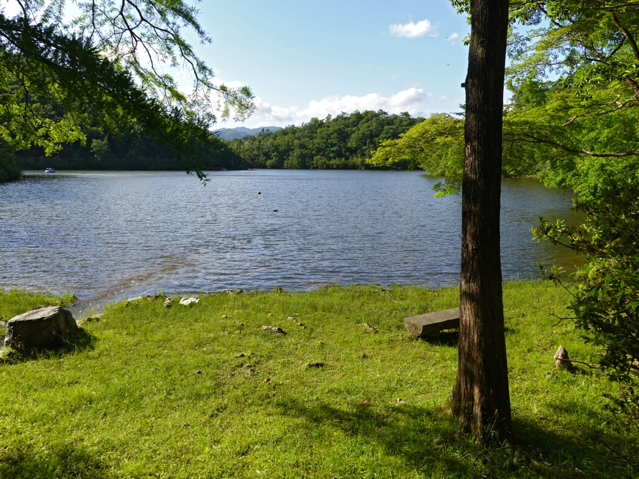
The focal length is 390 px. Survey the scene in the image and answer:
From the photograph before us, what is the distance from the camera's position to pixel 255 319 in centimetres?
1084

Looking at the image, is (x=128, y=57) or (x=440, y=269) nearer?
(x=128, y=57)

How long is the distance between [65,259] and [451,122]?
60.6 feet

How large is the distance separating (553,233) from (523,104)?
39.5 meters

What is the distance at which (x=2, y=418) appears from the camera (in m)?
5.06

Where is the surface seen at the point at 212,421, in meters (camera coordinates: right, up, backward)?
(-1.49, -2.52, -5.35)

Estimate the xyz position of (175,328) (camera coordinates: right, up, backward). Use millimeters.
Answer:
(-3686, -2281, -9790)

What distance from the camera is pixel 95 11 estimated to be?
6255mm

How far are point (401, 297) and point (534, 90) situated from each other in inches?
352

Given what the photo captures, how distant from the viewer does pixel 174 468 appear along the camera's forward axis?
4.28 m

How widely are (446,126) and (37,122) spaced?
1093cm

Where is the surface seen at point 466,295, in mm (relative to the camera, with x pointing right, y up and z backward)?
(1726, -659, -4693)

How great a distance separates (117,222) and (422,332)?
28.5 meters

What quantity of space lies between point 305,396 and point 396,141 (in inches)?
384

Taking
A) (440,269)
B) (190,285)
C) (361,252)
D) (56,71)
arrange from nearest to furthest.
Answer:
1. (56,71)
2. (190,285)
3. (440,269)
4. (361,252)

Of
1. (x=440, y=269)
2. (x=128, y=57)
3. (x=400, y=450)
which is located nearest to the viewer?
(x=400, y=450)

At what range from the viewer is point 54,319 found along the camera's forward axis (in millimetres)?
8180

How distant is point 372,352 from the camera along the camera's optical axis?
8570 millimetres

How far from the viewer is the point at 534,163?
1258 centimetres

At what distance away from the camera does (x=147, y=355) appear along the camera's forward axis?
7973 mm

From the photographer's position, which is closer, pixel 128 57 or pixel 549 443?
pixel 549 443

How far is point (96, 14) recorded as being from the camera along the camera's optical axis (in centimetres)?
630

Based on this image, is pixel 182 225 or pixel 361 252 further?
pixel 182 225
